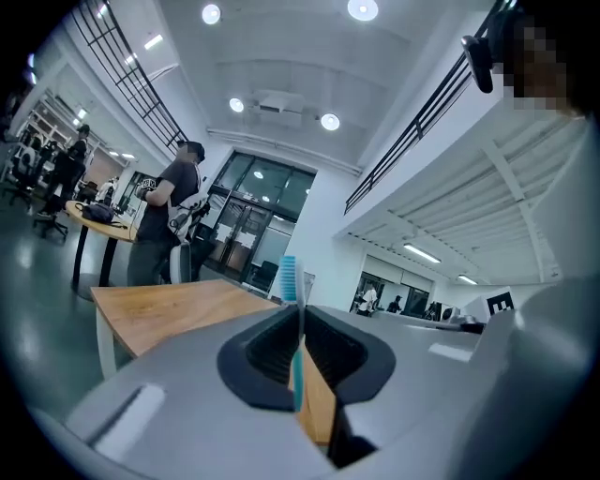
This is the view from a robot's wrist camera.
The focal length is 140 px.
the backpack near column 172, row 220 range from camera ... 0.79 m
the point at column 189, row 187 depth ... 0.86 m
camera distance difference the point at column 310, row 186 vs the point at column 262, row 287 ... 0.98 m
3D dist the point at column 262, row 287 to the backpack near column 172, row 220 ... 3.68 m
the point at column 376, row 171 z-depth ... 2.85 m
the point at column 249, row 247 to the point at column 186, row 295 straight line ... 4.04 m
